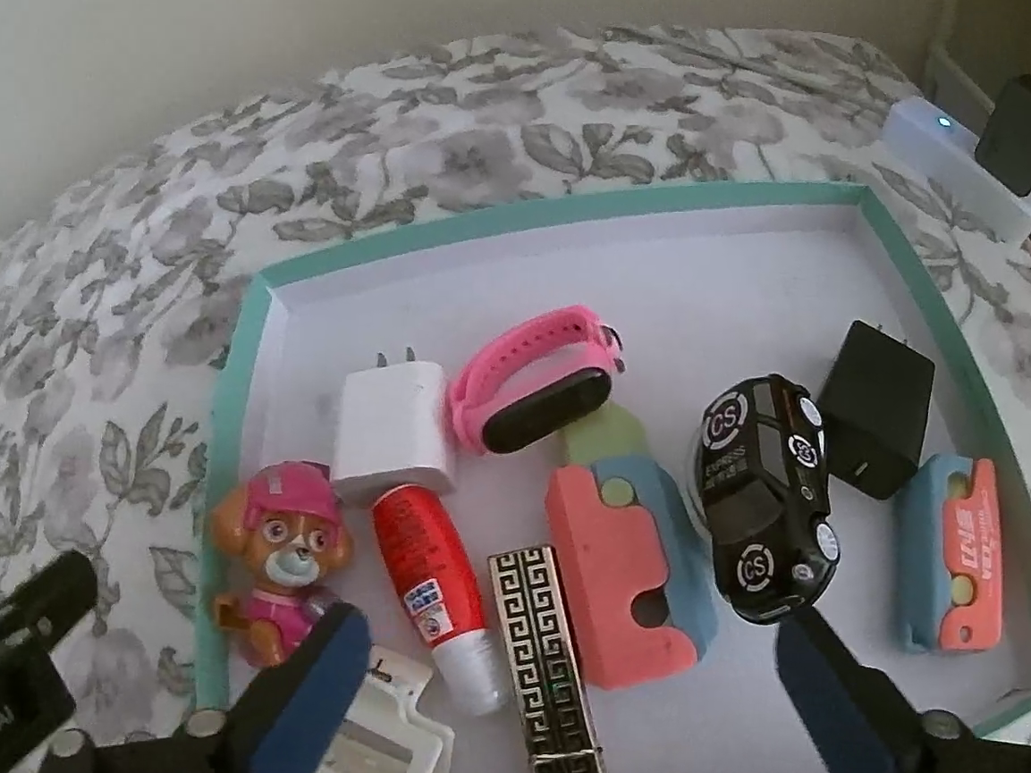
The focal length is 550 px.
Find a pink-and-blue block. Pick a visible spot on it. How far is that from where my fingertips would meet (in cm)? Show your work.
Where the fingertips would meet: at (572, 606), depth ≈ 12.9 cm
Pink-and-blue block: at (621, 567), depth ≈ 15.8 cm
Ahead = object depth - fingertip depth = 15.8 - 12.9 = 2.9 cm
Right of the fingertips ≈ 1.5 cm
Down from the fingertips ≈ -0.4 cm
Straight-line distance = √(ahead² + right² + down²) = √(2.9² + 1.5² + (-0.4)²) = 3.3 cm
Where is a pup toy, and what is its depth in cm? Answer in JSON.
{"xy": [286, 550], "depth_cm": 14.8}
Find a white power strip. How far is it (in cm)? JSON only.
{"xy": [961, 165], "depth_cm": 23.2}
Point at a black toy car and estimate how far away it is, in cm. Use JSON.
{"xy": [769, 514], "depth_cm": 12.9}
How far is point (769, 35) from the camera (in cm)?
34.3
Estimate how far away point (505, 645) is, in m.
0.157
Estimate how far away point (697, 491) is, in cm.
16.8
